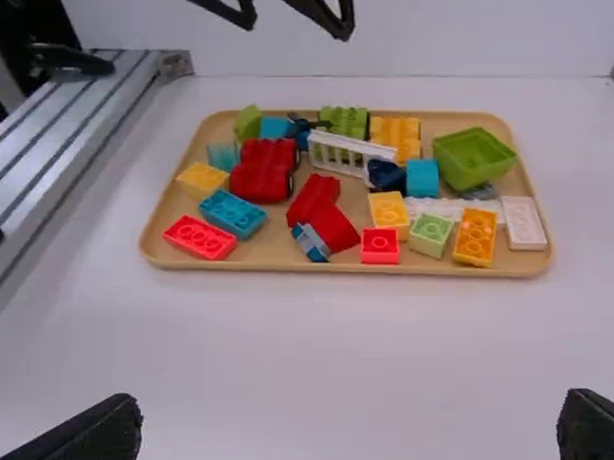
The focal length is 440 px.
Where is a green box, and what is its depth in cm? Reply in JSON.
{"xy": [477, 168], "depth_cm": 41.8}
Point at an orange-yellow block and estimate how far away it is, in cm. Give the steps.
Pixel: (199, 179)
Edge pixels: (182, 188), (221, 171)
Size in pixels = √((221 − 182)² + (188 − 171)²) = 43 px
Real size ≈ 4.4 cm
Depth = focal length × real size ÷ size in pixels = 440 × 4.4 ÷ 43 = 45.0 cm
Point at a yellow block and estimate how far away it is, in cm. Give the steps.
Pixel: (477, 227)
Edge pixels: (457, 234), (493, 240)
Size in pixels = √((493 − 457)² + (240 − 234)²) = 36 px
Real size ≈ 3.2 cm
Depth = focal length × real size ÷ size in pixels = 440 × 3.2 ÷ 36 = 39.1 cm
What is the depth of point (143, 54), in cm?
63.5
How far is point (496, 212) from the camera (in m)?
0.43
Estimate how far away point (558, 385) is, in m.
0.32
